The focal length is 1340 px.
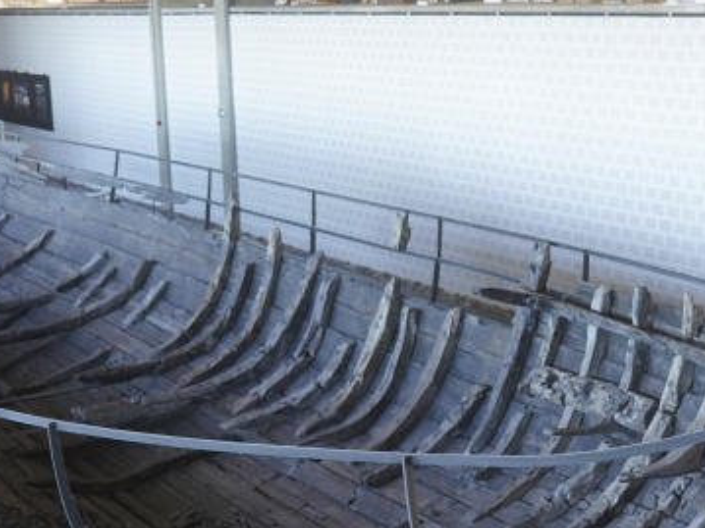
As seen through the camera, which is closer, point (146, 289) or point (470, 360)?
point (470, 360)

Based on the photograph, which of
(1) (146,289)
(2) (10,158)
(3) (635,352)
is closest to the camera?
(3) (635,352)

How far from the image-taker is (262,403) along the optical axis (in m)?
6.30

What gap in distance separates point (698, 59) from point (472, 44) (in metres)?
2.15

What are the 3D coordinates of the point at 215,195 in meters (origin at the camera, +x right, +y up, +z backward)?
(-1.34, 0.67, -13.20)

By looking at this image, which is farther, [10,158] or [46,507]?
[10,158]

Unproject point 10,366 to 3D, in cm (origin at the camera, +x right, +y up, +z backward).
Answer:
(-194, -58, -760)

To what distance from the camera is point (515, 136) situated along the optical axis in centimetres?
923

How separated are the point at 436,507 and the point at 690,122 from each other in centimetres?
371

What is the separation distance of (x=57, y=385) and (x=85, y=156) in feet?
32.0

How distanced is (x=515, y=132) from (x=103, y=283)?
305 cm

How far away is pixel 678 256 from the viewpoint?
801 cm

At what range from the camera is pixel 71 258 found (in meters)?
8.49

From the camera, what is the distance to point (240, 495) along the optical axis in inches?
220

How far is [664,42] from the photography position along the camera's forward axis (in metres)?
7.95

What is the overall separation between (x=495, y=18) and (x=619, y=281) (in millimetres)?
2106

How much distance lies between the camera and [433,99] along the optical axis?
9.99 m

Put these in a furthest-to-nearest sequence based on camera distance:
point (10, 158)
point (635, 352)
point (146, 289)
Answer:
point (10, 158) > point (146, 289) > point (635, 352)

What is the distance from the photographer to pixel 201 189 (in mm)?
13498

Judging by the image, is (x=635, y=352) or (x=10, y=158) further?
(x=10, y=158)

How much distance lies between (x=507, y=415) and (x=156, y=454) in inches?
66.1

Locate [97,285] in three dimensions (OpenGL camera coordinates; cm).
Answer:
(-153, -13, -805)

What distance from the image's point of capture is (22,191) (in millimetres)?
9273
